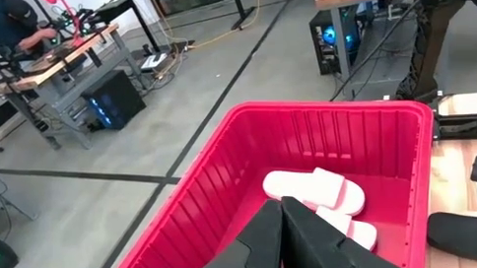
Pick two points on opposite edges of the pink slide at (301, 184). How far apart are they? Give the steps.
Actual span ~ 24.8 cm
Edges: (267, 174), (364, 203)
Apparent span = sqrt((364 - 267)**2 + (203 - 174)**2) = 101 px
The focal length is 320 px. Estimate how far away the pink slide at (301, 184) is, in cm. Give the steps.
Depth = focal length * actual span / apparent span = 320 * 24.8 / 101 = 78.6 cm
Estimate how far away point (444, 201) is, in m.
0.667
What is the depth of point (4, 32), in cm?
302.2
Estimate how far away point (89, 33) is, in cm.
344.9
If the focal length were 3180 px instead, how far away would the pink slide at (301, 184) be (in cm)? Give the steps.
Depth = focal length * actual span / apparent span = 3180 * 24.8 / 101 = 780.8 cm
